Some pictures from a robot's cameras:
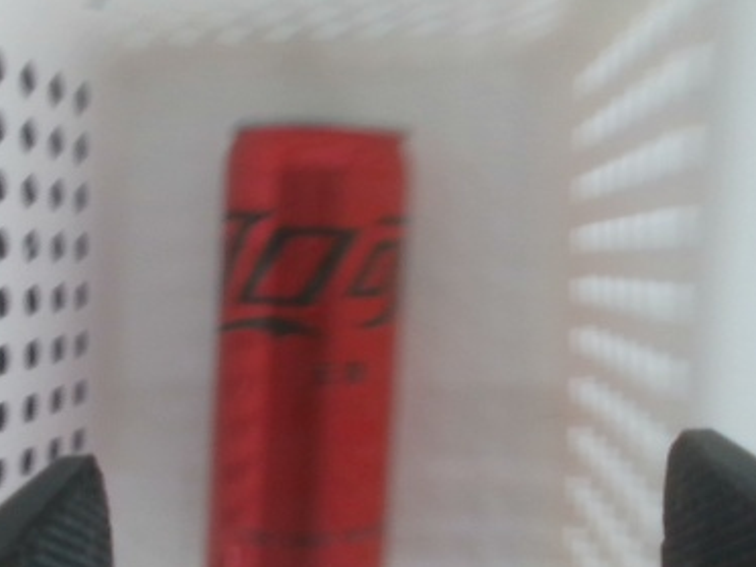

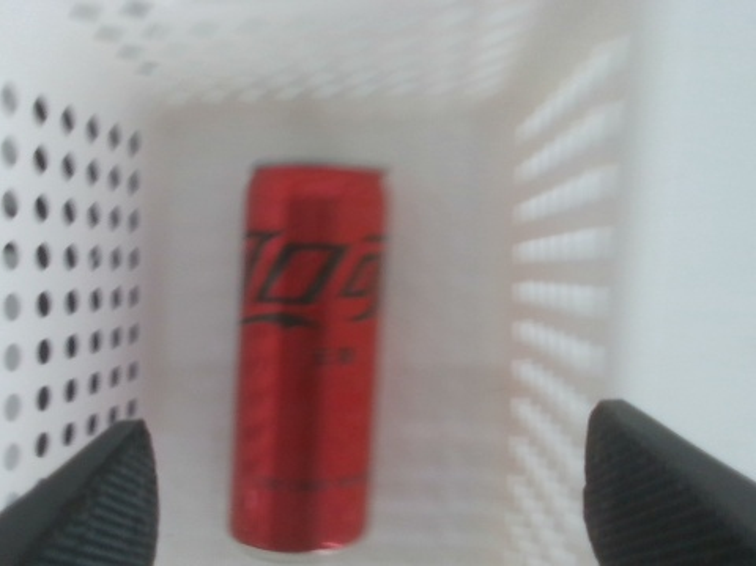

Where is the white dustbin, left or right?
right
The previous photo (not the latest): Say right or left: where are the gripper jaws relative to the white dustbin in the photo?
left
